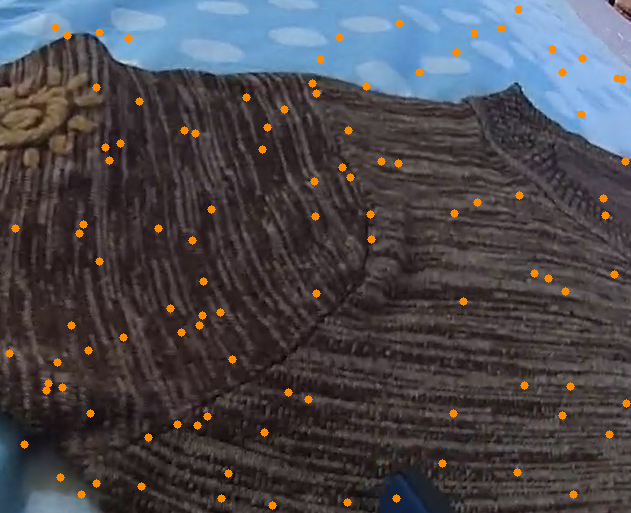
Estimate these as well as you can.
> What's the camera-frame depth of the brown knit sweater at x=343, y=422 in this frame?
12.4 centimetres
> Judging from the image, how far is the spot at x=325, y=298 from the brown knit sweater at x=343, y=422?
3.6 centimetres
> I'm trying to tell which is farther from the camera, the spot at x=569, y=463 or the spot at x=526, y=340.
the spot at x=526, y=340
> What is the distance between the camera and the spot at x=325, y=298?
14.9 centimetres
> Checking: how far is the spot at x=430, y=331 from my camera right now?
15.1 centimetres
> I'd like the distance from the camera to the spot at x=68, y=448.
9.6 centimetres
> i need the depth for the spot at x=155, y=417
10.8 centimetres
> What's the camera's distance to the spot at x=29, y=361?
10.3 centimetres
